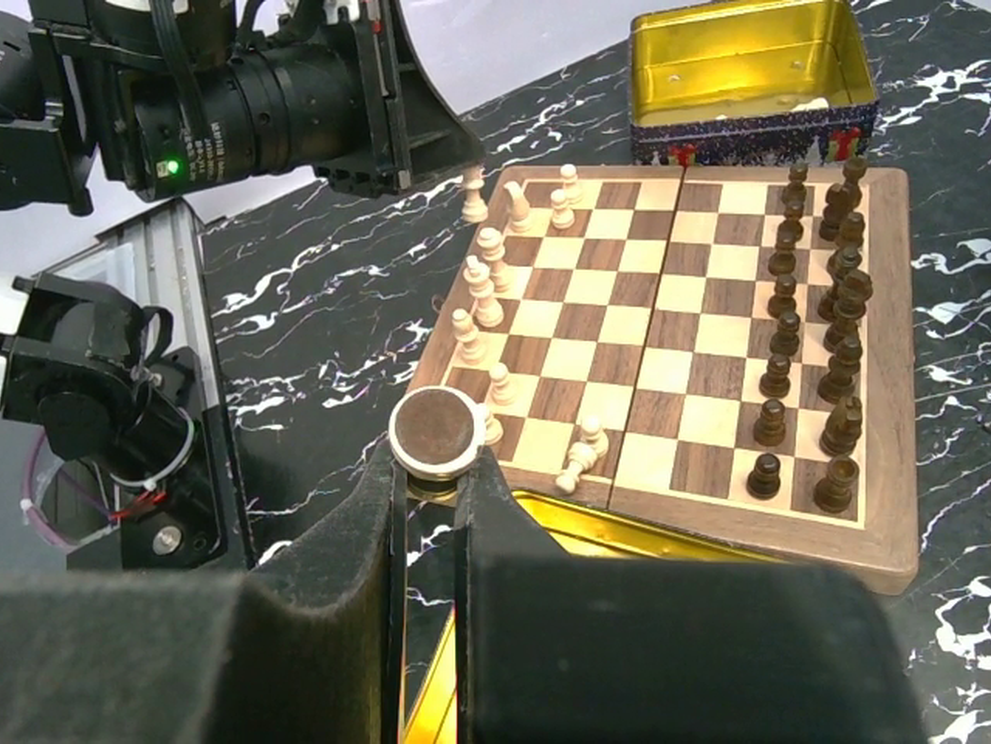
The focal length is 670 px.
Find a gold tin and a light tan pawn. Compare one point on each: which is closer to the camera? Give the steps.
Gold tin: at (754, 84), depth ≈ 59.2 cm
Light tan pawn: at (490, 236), depth ≈ 43.6 cm
Compare the depths: 43.6 < 59.2
Closer: light tan pawn
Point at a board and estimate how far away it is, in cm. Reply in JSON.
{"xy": [630, 337], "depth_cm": 41.8}
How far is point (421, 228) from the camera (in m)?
0.57
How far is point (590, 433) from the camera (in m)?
0.37
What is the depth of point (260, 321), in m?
0.55
